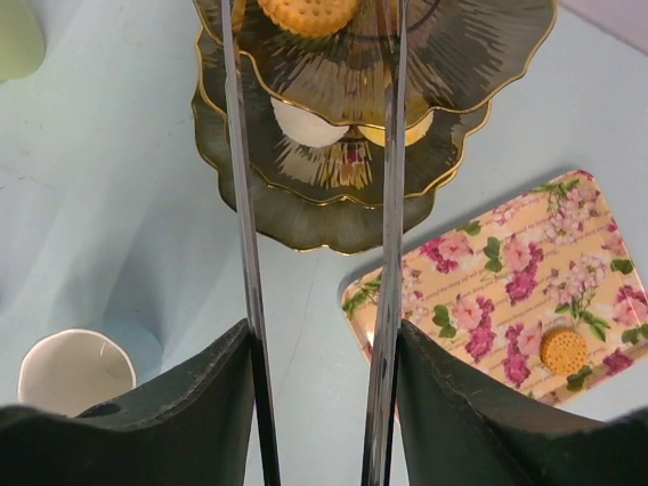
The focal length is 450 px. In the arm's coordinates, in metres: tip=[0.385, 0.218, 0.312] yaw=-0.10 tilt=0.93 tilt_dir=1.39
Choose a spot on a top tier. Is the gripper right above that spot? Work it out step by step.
Top tier: at (471, 46)
Spot straight below the gripper: (298, 303)
Offset right in the picture ≈ 0.071 m
Offset up in the picture ≈ 0.121 m
Picture right, in the arm's axes = (cos(yaw), sin(yaw)) = (cos(-0.10), sin(-0.10)) = (0.995, -0.100)
Picture up, in the arm's axes = (-sin(yaw), cos(yaw)) = (0.100, 0.995)
Move = offset right × picture right + offset up × picture up = 0.071 × (0.995, -0.100) + 0.121 × (0.100, 0.995) = (0.083, 0.113) m
Target = tip + move = (0.385, 0.218) + (0.083, 0.113) = (0.468, 0.331) m
Distance to move = √(0.083² + 0.113²) = 0.140 m
Lined up (within 0.02 m)? 0.140 ≥ 0.02, so no
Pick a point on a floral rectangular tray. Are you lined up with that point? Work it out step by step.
Floral rectangular tray: at (542, 262)
Spot straight below the gripper: (298, 303)
Offset right in the picture ≈ 0.254 m
Offset up in the picture ≈ 0.039 m
Picture right, in the arm's axes = (cos(yaw), sin(yaw)) = (cos(-0.10), sin(-0.10)) = (0.995, -0.100)
Picture up, in the arm's axes = (-sin(yaw), cos(yaw)) = (0.100, 0.995)
Move = offset right × picture right + offset up × picture up = 0.254 × (0.995, -0.100) + 0.039 × (0.100, 0.995) = (0.257, 0.013) m
Target = tip + move = (0.385, 0.218) + (0.257, 0.013) = (0.642, 0.231) m
Distance to move = √(0.257² + 0.013²) = 0.257 m
Lined up (within 0.02 m)? 0.257 ≥ 0.02, so no
